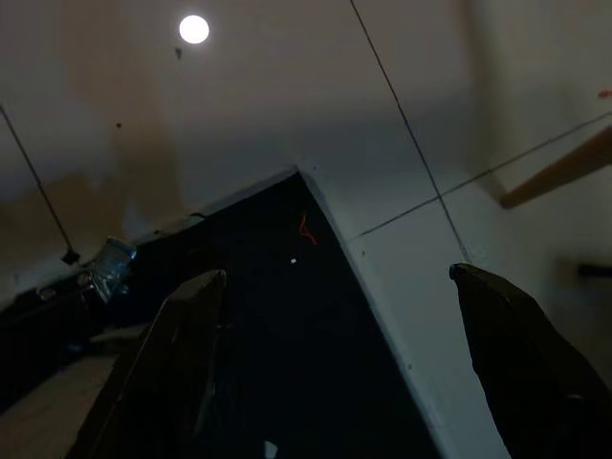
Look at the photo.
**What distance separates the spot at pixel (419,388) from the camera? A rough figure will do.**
65 centimetres

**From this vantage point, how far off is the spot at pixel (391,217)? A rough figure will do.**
67 centimetres

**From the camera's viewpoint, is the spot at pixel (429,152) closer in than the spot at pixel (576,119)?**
yes

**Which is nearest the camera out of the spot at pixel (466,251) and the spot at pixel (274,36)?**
the spot at pixel (274,36)

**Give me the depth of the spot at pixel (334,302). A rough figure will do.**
63 centimetres

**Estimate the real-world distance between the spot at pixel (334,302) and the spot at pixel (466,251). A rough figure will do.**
27 centimetres

